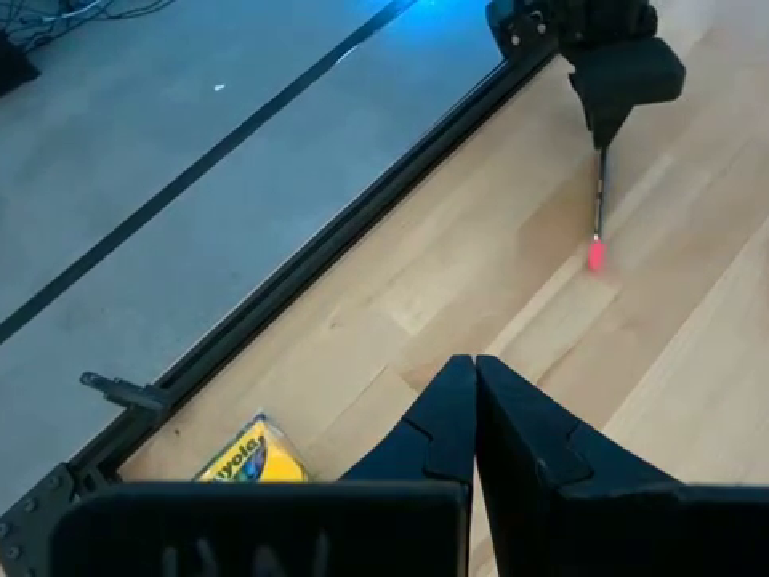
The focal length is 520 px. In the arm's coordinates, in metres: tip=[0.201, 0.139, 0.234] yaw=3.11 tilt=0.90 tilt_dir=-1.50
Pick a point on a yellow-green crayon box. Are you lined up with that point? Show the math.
Yellow-green crayon box: pixel (255, 459)
Where the gripper would land if lowered vertically: (495, 532)
Gap right in the picture ≈ -0.151 m
Gap up in the picture ≈ 0.041 m
Picture right, in the arm's axes = (cos(yaw), sin(yaw)) = (cos(3.11), sin(3.11)) = (-1.000, 0.032)
Picture up, in the arm's axes = (-sin(yaw), cos(yaw)) = (-0.032, -1.000)
Move = gap right * picture right + gap up * picture up = -0.151 * (-1.000, 0.032) + 0.041 * (-0.032, -1.000) = (0.150, -0.046) m
Goal = tip + move = (0.201, 0.139) + (0.150, -0.046) = (0.351, 0.093) m
Length of the move = sqrt(0.150^2 + (-0.046)^2) = 0.157 m
Lined up (within 0.02 m)? 0.157 >= 0.02, so no
